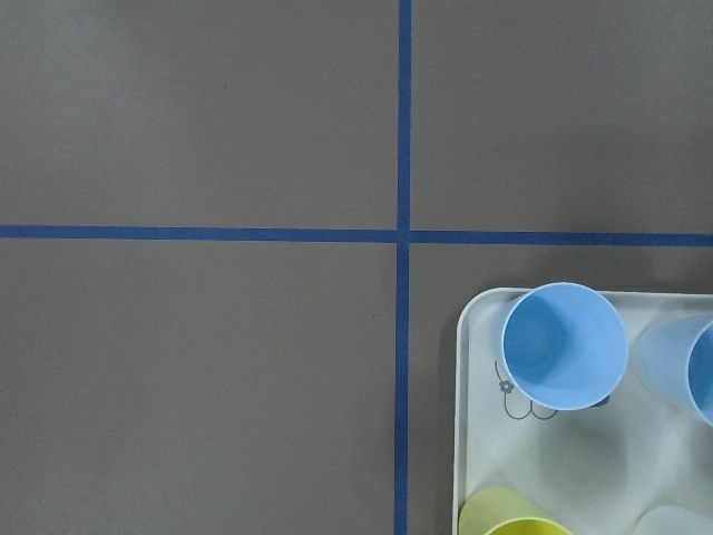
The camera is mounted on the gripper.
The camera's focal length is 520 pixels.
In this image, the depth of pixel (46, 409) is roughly 40.1 centimetres.
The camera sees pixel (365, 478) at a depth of 39.2 centimetres.
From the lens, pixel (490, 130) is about 40.8 centimetres away.
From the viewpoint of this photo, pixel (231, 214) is 40.8 centimetres away.
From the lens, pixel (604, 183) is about 40.3 centimetres away.
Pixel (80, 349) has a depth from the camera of 40.3 centimetres.
